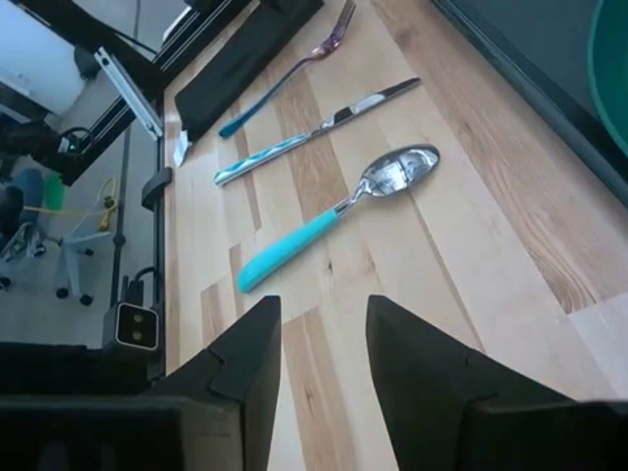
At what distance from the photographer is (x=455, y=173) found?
0.29 m

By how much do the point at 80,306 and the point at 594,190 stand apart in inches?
102.90

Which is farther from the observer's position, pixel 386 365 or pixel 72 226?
pixel 72 226

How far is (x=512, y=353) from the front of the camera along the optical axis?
0.744ft

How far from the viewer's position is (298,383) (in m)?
0.29

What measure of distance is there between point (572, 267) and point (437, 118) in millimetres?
140

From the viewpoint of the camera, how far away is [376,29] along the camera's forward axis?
1.297 feet

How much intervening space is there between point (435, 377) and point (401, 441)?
2.3 centimetres

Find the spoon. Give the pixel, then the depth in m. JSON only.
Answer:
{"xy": [310, 233], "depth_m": 0.331}

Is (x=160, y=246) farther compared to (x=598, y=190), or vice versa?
(x=160, y=246)

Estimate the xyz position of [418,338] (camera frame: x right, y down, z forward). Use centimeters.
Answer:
(1.9, 1.9, 8.2)

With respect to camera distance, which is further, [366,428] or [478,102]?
[478,102]

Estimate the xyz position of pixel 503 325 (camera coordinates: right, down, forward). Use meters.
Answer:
(0.101, 0.048, 0.235)

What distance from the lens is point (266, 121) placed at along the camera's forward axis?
445 millimetres

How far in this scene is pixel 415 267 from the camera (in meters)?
0.28

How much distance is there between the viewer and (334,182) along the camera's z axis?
0.35 m

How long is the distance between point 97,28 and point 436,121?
0.51m

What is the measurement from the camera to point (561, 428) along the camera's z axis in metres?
0.04
